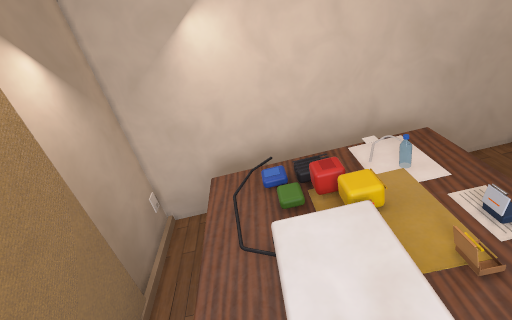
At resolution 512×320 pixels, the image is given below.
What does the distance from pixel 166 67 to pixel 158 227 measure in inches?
60.18

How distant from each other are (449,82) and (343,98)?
3.182 ft

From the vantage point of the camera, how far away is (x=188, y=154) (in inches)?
105.75

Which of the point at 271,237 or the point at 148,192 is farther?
the point at 148,192

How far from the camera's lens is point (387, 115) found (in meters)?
2.638

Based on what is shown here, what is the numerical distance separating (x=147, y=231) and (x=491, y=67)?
341.9cm

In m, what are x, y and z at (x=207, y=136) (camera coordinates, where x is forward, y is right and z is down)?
(2.610, -0.454, -0.220)

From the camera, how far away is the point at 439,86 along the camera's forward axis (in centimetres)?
253.6

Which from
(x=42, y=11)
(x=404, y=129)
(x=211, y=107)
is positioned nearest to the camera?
(x=42, y=11)

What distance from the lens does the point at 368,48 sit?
2.330 m

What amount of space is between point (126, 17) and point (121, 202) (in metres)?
1.421

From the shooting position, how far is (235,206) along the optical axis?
5.833 feet

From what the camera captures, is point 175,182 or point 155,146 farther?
point 175,182

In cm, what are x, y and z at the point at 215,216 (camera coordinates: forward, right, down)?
(176.0, -25.6, 35.7)

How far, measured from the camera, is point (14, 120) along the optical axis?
4.031 ft

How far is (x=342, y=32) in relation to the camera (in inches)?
88.81

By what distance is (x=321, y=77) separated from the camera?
7.938 ft

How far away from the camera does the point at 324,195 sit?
168.2 centimetres

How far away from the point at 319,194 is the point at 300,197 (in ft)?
0.451

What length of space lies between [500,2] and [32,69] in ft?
11.164

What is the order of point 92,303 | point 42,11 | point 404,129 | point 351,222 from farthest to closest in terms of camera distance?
point 404,129, point 42,11, point 92,303, point 351,222

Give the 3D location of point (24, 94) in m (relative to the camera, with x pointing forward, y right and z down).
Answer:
(1.540, -1.278, -0.362)

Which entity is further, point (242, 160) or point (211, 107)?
point (242, 160)
